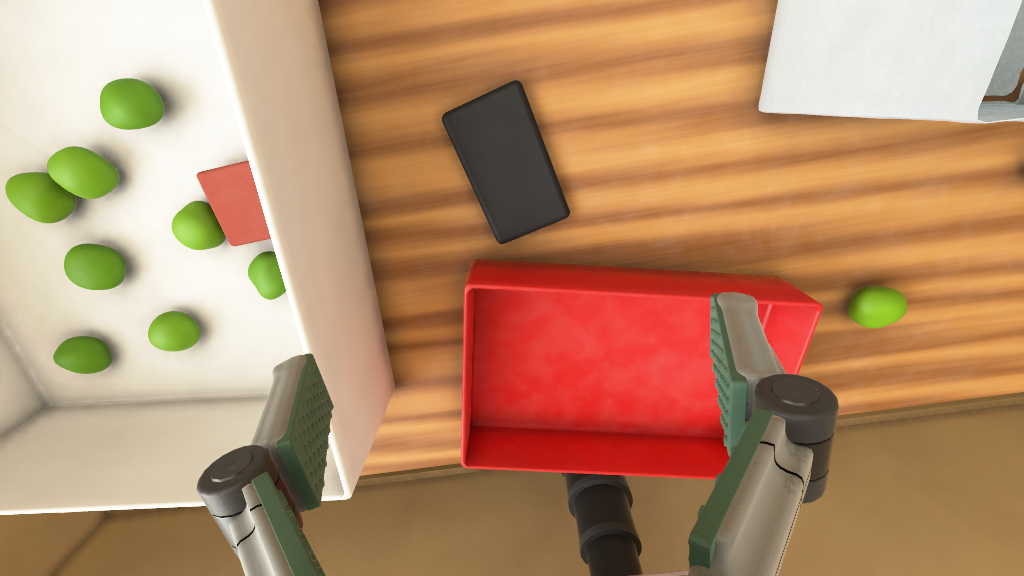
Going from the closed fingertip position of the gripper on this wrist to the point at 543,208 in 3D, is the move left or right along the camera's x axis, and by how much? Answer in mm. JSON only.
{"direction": "right", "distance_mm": 39}

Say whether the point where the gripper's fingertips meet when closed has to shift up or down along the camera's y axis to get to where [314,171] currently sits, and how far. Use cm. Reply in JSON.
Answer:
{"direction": "up", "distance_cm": 13.8}

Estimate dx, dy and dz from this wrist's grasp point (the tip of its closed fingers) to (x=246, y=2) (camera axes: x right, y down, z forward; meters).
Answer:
(-0.203, -0.241, 0.176)

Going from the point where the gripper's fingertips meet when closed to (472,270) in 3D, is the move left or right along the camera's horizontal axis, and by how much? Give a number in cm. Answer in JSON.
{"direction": "left", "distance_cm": 4.8}

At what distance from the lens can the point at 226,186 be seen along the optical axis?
19.42 inches

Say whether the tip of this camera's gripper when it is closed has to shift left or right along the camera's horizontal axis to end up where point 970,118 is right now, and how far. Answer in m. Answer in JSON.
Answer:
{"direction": "right", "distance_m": 0.285}

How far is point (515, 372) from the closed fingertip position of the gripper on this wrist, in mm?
496

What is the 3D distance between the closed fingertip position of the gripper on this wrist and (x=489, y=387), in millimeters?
513

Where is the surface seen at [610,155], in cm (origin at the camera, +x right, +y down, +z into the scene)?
(11.9, -16.0, 52.6)

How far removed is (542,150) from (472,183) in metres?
0.09

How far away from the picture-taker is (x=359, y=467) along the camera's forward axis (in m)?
0.50

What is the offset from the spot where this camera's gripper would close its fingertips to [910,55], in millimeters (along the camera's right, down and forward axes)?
(283, -188, 153)

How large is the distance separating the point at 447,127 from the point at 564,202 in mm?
163

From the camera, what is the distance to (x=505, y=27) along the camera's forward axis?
0.47m

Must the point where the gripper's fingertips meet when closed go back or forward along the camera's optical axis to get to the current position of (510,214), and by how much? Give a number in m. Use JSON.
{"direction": "forward", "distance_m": 0.380}

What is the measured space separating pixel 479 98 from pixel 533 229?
0.535 feet

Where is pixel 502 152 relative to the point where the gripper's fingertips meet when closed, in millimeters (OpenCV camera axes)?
(-11, -181, 351)

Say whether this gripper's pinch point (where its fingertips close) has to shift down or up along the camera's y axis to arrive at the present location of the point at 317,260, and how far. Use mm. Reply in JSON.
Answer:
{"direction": "up", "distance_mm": 50}

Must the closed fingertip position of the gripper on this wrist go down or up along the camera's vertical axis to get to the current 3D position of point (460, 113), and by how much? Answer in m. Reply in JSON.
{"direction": "up", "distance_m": 0.220}

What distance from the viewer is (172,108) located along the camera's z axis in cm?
49.8
